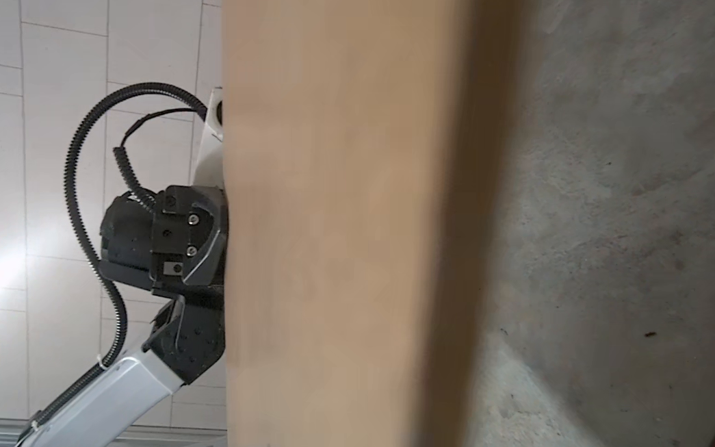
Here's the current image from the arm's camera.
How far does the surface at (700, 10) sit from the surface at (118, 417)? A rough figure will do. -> 20 in
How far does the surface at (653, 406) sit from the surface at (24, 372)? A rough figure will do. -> 34 in
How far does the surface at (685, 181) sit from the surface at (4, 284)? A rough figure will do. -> 34 in
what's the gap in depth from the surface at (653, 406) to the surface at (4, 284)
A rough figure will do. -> 17 in
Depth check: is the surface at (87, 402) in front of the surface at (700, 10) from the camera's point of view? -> nope
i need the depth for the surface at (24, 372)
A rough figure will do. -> 29 in
